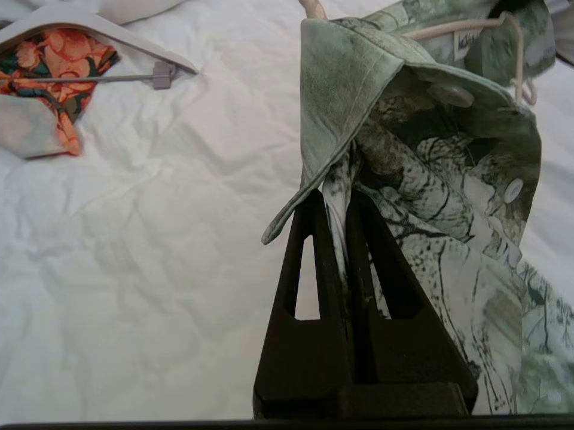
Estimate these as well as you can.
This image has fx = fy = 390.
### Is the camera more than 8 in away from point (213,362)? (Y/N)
Y

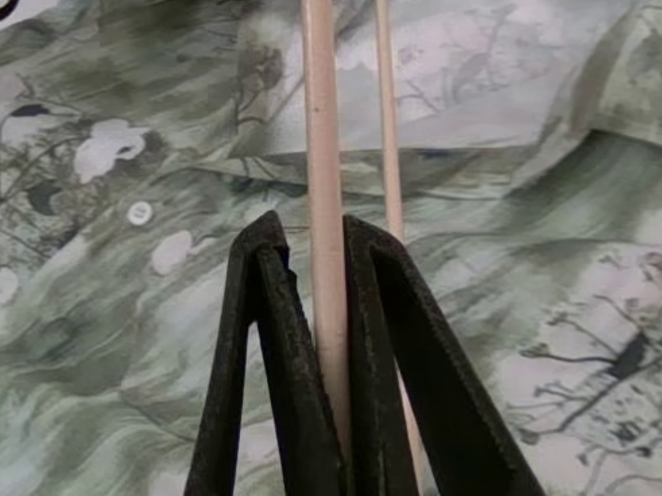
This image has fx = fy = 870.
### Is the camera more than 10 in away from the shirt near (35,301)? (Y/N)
Y

